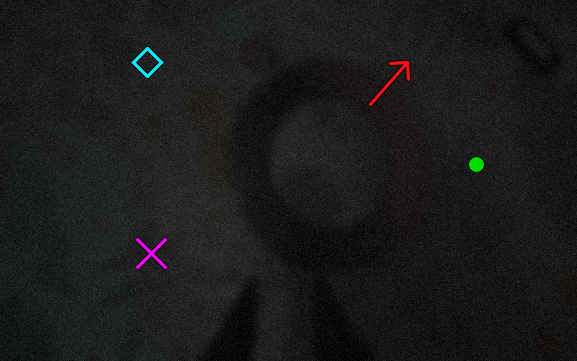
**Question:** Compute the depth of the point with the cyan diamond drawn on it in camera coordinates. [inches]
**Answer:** 5.8 inches

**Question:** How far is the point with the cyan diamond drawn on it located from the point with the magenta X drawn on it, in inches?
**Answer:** 5.0 inches

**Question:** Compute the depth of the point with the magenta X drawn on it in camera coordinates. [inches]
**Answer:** 5.1 inches

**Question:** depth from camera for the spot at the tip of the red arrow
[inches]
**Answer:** 6.1 inches

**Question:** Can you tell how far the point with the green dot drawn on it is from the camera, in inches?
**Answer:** 5.7 inches

